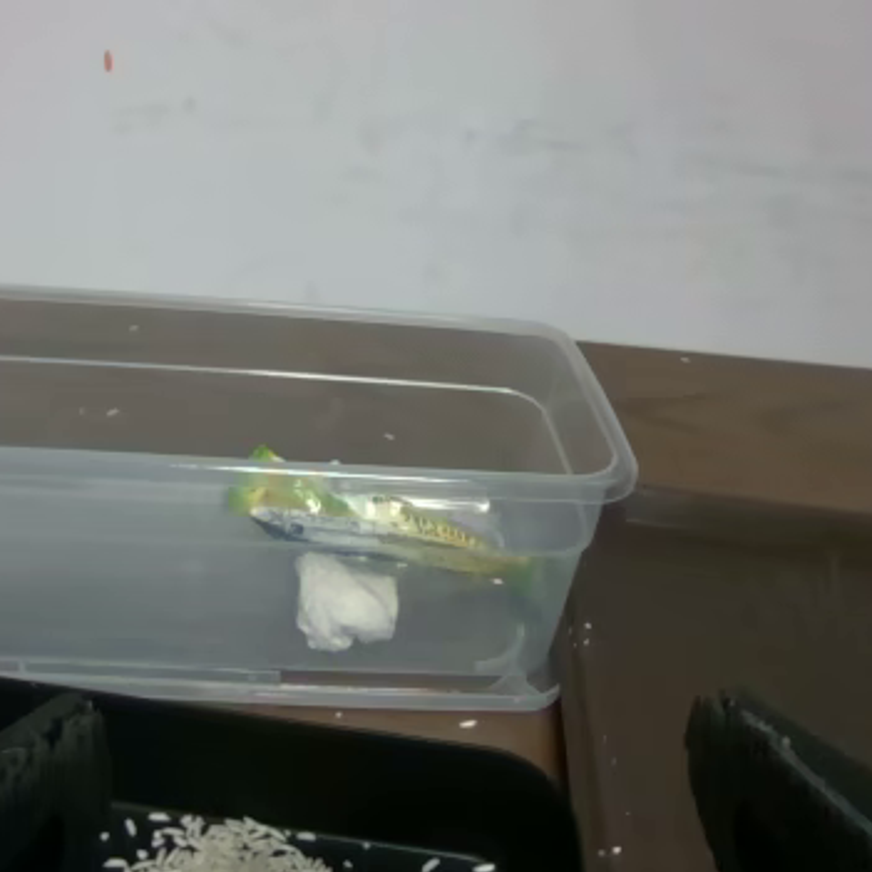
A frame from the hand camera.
How far ahead of your fingertips is the snack wrapper near (x=386, y=520), counting only the way the gripper faces? Use inches. Roughly is fine. Return JSON. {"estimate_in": 6}
